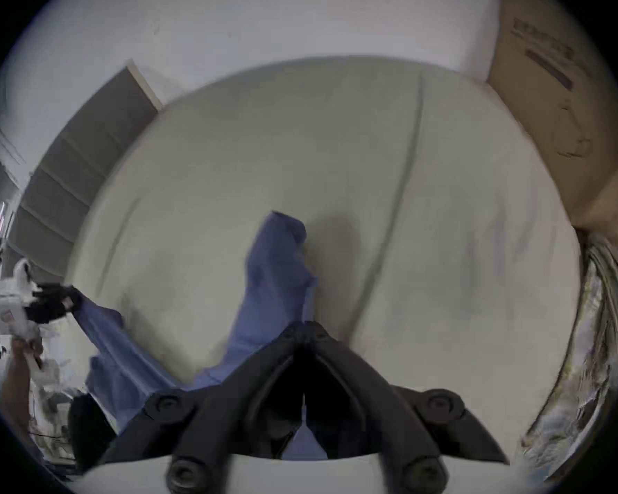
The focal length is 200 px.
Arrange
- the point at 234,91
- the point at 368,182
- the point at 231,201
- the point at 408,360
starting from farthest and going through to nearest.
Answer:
the point at 234,91 > the point at 231,201 > the point at 368,182 > the point at 408,360

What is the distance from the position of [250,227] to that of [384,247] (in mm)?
162

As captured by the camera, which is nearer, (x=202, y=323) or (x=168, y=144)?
(x=202, y=323)

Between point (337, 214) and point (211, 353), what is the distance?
8.68 inches

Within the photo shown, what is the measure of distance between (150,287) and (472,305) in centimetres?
42.7

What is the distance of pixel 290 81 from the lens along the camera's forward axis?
428mm

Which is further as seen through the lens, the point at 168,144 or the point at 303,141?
the point at 168,144

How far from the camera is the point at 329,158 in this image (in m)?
0.264

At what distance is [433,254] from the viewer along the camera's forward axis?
186 mm

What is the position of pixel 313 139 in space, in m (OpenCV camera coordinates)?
(0.008, -0.175, 0.289)

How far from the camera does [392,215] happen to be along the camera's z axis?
0.212 metres

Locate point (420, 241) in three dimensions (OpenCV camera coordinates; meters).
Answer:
(0.123, -0.006, 0.194)

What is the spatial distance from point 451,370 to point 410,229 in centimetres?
15.9

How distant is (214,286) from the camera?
8.62 inches

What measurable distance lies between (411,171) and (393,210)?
74 mm

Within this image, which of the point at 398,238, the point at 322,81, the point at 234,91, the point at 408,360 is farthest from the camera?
the point at 234,91

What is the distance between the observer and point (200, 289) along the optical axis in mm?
221

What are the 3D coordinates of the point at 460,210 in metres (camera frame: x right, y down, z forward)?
(0.190, -0.045, 0.198)

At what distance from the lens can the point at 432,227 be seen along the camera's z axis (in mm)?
197

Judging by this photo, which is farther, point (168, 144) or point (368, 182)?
point (168, 144)

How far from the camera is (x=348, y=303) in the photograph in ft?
0.611

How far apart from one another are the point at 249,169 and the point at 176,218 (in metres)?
0.151

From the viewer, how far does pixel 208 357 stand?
0.185 m
